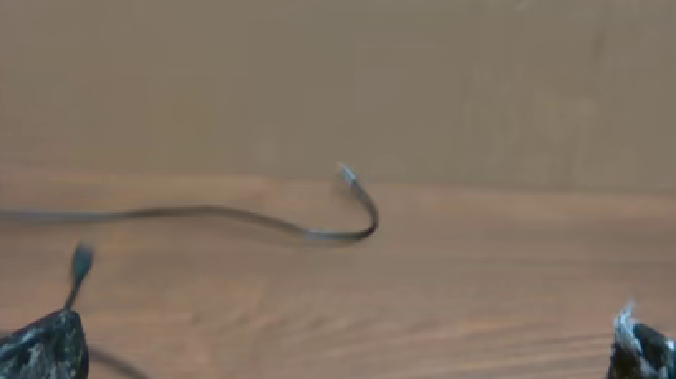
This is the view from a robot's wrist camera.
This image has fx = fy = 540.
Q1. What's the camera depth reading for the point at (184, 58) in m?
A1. About 0.590 metres

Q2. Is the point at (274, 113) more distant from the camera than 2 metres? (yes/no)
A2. No

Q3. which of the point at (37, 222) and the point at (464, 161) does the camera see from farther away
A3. The point at (464, 161)

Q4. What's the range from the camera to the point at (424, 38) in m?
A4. About 0.585 metres

